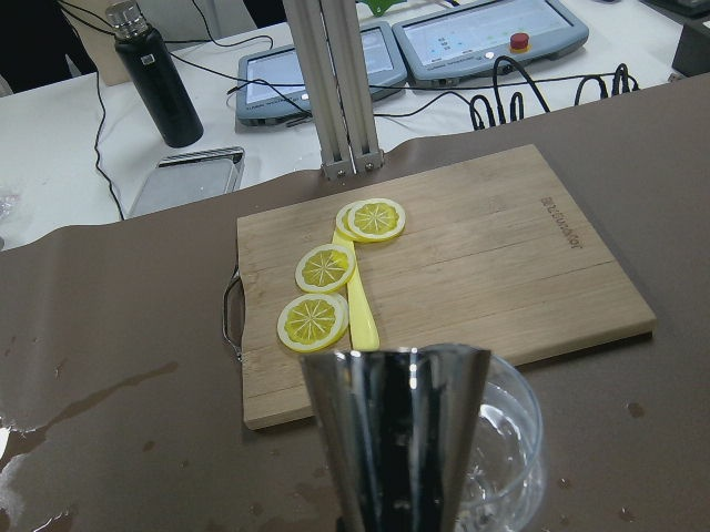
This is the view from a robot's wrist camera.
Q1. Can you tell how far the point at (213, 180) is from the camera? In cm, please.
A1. 75.5 centimetres.

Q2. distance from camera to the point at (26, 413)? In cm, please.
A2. 45.9 centimetres.

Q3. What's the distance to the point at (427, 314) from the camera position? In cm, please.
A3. 43.4 centimetres.

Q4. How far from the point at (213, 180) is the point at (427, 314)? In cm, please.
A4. 45.1 centimetres.

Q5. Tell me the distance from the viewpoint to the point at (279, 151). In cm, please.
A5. 83.6 centimetres.

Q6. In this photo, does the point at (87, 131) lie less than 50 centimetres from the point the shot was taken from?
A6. Nope.

